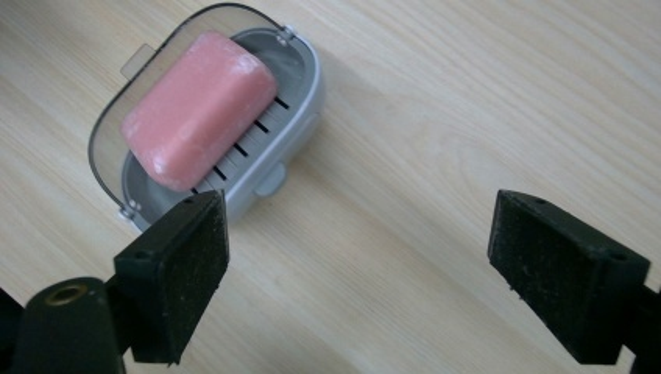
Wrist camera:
Is the grey soap dish at (301, 100) less than 20 inches out from the lens? Answer in JSON.
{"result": true}
What's the spatial distance between point (162, 179) and the grey soap dish at (301, 100), in inches? Answer in JSON.
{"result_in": 3.2}
Could you work out the distance between point (356, 97) and point (399, 307), in inches? Answer in JSON.
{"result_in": 5.4}
closer to camera: point (162, 179) or point (638, 158)? Answer in JSON.
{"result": "point (162, 179)"}
In this photo, does point (356, 97) lie less than 5 inches from the point the shot was taken from? Answer in JSON.
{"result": false}
In terms of depth, which comes first from the camera: point (142, 212) or point (488, 226)? Answer in JSON.
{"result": "point (142, 212)"}
What depth would a depth sensor at the camera report for point (290, 137), in inches? Answer in JSON.
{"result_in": 7.2}
